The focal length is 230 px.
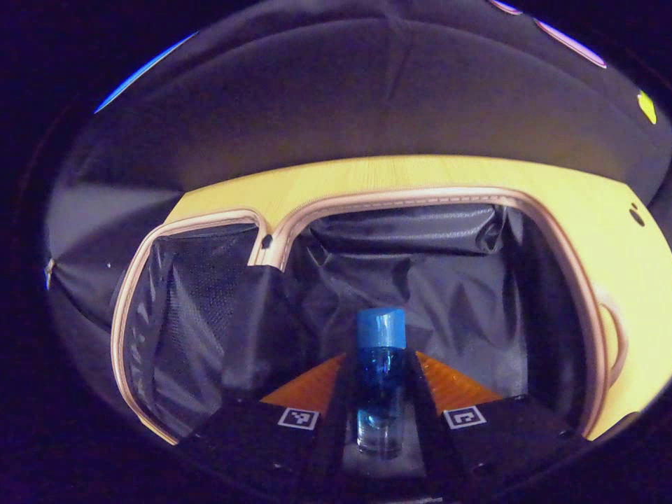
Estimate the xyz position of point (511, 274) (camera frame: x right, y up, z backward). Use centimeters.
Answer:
(16.1, -2.3, -16.1)

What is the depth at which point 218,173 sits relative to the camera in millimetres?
346

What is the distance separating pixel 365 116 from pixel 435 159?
136mm

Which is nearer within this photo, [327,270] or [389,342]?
[389,342]

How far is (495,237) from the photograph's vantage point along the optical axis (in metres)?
0.17

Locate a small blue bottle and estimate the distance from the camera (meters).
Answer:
[381,378], 0.112 meters

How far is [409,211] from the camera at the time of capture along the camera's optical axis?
0.17m

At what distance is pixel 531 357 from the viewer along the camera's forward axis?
111 mm

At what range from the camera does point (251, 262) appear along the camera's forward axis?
16.7cm

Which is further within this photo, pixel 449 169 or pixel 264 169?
pixel 264 169

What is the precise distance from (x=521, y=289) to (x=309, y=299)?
0.620ft

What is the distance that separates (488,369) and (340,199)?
202 millimetres

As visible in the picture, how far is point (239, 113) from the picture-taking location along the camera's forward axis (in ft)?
0.69

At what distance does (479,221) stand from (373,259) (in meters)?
0.11

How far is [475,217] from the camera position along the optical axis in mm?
165

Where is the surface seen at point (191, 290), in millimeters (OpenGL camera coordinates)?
(-153, -43, -196)

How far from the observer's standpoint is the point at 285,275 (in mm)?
166

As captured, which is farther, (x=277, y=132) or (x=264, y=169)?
(x=264, y=169)
